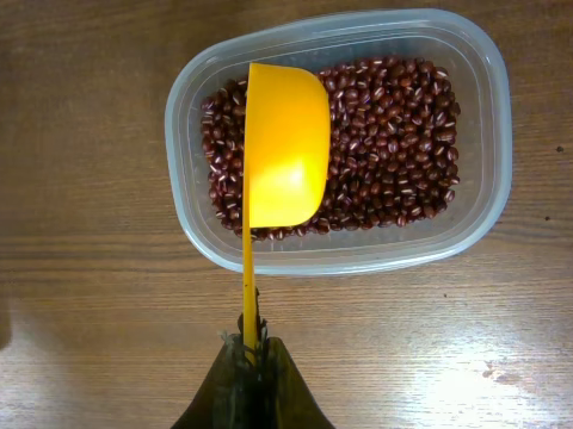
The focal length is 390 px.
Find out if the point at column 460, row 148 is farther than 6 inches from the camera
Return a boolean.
true
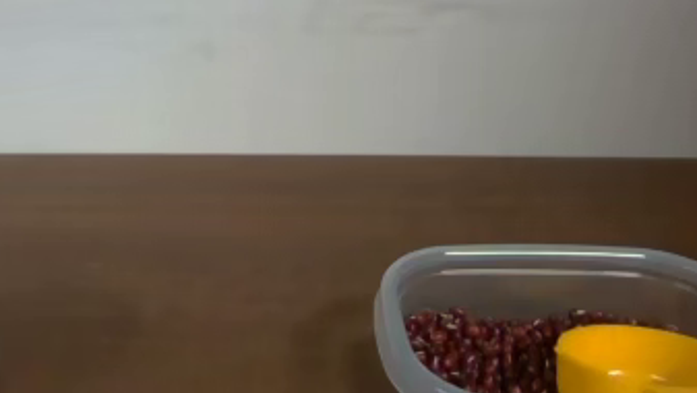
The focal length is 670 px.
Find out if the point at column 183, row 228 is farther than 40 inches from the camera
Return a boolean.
false
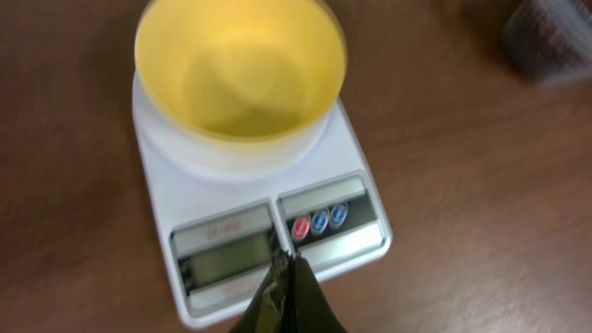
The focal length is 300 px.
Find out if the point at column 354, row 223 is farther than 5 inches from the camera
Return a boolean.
true
